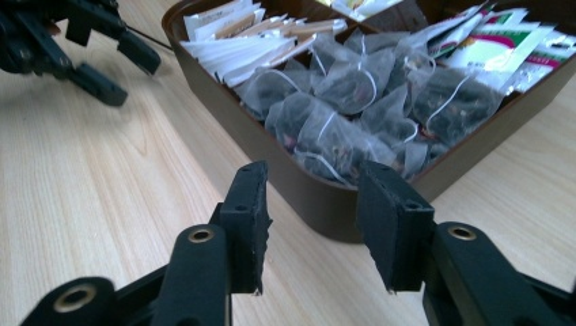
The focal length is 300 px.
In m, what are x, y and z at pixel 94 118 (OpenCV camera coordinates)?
(-0.179, -0.041, 0.272)

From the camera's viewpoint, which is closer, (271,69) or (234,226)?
(234,226)

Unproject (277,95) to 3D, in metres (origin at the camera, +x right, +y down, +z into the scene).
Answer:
(-0.006, -0.042, 0.186)

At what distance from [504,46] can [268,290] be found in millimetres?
223

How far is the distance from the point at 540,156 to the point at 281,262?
0.626 ft

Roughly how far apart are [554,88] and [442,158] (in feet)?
0.439

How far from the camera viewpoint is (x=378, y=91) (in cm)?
18.3

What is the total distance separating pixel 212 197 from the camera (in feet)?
0.684

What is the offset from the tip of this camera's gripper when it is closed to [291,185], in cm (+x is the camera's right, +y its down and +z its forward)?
(-0.7, 0.6, 5.6)

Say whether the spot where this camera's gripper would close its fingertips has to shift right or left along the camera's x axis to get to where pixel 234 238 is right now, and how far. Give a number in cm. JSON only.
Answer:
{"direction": "left", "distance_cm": 2.2}

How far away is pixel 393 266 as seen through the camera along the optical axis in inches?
2.97

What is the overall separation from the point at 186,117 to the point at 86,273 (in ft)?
0.455

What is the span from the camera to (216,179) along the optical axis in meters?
0.217

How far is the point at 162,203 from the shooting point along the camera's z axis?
0.688ft

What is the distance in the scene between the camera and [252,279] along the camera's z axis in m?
0.074

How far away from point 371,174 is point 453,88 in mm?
117

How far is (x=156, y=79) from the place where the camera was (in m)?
0.298

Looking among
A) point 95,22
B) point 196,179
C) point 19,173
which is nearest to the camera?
point 196,179

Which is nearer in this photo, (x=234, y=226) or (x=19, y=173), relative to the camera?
(x=234, y=226)

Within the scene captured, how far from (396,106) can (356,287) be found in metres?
0.106

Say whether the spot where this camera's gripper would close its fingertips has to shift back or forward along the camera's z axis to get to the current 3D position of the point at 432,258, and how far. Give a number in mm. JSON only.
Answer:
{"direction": "back", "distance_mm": 44}

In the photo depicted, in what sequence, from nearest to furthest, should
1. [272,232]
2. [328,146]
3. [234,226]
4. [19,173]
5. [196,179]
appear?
[234,226] < [328,146] < [272,232] < [196,179] < [19,173]

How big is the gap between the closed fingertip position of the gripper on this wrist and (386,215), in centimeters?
3.9

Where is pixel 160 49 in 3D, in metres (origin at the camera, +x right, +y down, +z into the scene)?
(-0.143, -0.128, 0.333)

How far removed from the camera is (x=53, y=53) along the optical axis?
8.60 inches

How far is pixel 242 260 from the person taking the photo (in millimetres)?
73

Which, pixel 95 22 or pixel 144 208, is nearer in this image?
pixel 144 208
